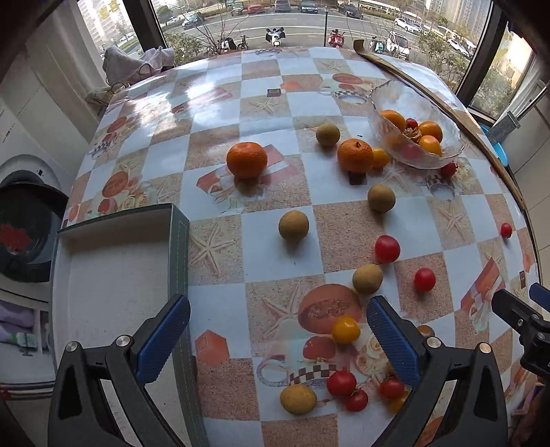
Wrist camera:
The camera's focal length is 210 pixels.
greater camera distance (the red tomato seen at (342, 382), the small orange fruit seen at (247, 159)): the small orange fruit
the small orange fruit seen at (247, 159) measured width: 38 millimeters
